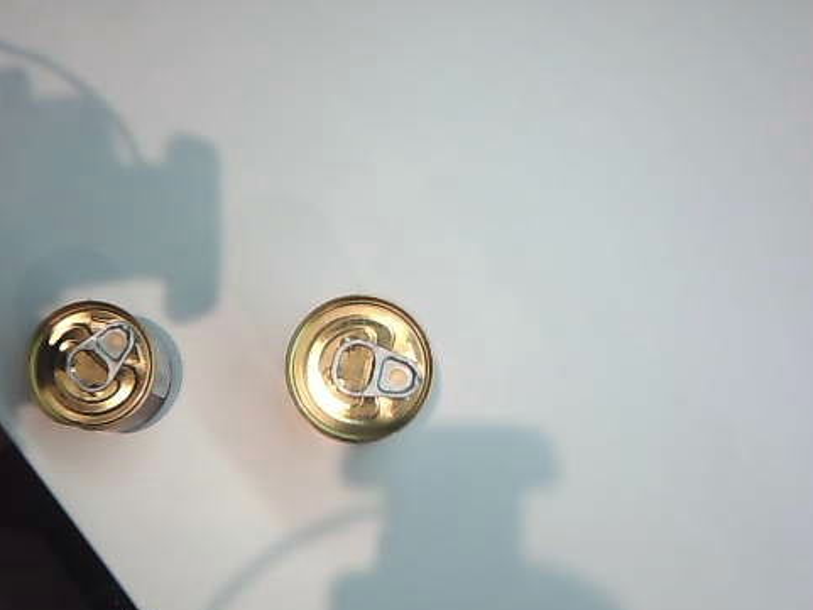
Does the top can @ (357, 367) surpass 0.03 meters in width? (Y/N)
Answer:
Y
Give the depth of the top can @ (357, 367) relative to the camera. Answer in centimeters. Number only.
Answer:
28.1
